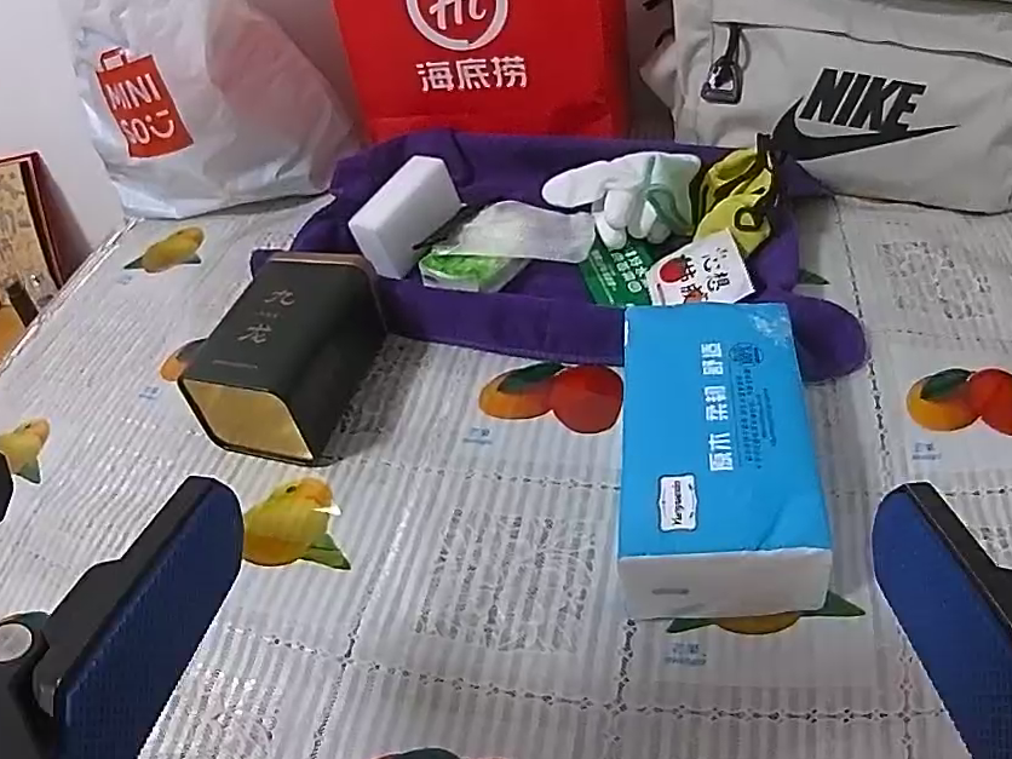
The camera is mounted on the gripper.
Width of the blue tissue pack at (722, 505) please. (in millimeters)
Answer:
Around 83 mm.
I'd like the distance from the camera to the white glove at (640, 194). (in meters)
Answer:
Around 0.508 m.
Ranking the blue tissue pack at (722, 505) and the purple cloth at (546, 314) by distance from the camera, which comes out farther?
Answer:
The purple cloth.
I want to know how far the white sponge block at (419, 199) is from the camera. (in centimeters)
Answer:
Around 52.0 cm.
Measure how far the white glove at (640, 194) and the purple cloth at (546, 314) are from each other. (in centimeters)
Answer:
Around 12.2 cm.
